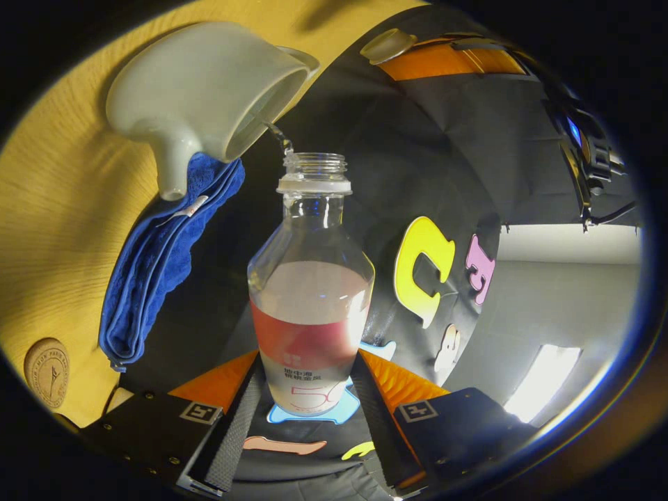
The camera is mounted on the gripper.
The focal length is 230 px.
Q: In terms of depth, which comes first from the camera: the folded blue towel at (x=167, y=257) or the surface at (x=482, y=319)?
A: The nearer one is the folded blue towel at (x=167, y=257).
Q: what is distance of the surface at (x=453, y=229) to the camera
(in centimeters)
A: Maybe 70.3cm.
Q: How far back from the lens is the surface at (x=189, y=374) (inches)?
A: Roughly 13.0in from the viewpoint.
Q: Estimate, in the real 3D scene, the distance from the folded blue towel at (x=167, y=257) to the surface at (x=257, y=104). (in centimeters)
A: About 18.3cm apart.
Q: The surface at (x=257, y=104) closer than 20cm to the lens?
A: yes
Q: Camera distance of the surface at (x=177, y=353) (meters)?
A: That's 0.328m.
